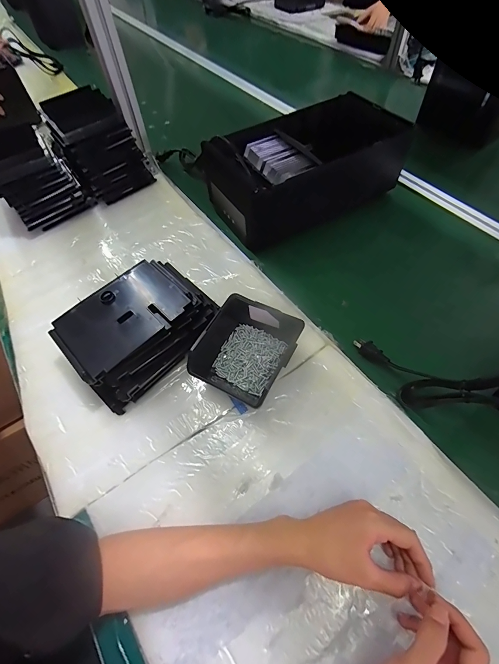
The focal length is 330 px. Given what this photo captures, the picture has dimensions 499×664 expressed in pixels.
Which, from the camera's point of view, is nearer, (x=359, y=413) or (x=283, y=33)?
(x=359, y=413)

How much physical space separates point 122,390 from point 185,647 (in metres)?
0.29

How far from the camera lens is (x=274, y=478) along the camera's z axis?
1.329 feet

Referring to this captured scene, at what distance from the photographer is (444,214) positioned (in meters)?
0.64

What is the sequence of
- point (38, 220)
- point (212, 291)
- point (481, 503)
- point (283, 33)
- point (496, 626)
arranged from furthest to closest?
point (283, 33) > point (38, 220) > point (212, 291) > point (481, 503) > point (496, 626)

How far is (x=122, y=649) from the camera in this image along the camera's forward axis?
13.24 inches

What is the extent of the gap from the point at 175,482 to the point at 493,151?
1047 mm

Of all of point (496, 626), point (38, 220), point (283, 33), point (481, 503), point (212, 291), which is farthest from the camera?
point (283, 33)

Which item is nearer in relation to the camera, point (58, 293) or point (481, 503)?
point (481, 503)

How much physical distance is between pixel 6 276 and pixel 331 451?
651 millimetres

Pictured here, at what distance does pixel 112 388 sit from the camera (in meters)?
0.44

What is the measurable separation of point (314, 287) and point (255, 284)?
116mm

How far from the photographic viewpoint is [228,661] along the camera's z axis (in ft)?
1.06

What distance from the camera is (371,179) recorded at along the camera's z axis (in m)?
0.64

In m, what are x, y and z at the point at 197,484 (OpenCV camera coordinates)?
(-0.065, 0.191, 0.408)

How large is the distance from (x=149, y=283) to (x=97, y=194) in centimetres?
35.6

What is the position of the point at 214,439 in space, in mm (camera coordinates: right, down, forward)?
(-47, 143, 437)

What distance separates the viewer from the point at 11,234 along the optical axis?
0.67 m

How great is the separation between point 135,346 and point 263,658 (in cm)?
36.3

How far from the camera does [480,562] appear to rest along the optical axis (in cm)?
34.6

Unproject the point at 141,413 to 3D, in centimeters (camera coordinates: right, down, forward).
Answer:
(-15.3, 11.7, 46.4)

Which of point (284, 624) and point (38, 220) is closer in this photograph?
point (284, 624)

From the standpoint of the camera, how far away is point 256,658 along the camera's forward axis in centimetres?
32.2
